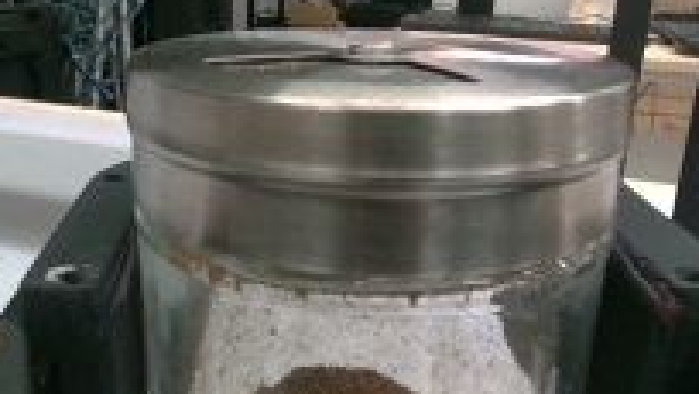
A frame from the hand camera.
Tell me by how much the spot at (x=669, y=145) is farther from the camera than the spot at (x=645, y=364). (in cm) ~144.9 cm
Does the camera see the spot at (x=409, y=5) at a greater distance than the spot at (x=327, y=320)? yes
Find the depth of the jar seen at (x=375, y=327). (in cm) ~5.7 cm
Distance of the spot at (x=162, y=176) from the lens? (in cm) ~6.1 cm
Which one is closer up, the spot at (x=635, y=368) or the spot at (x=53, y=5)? the spot at (x=635, y=368)
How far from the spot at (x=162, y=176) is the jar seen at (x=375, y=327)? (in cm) ~2.1 cm
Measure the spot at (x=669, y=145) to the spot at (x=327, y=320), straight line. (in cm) ~159.5 cm
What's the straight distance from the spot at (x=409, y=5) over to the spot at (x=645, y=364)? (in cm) ~296.9 cm
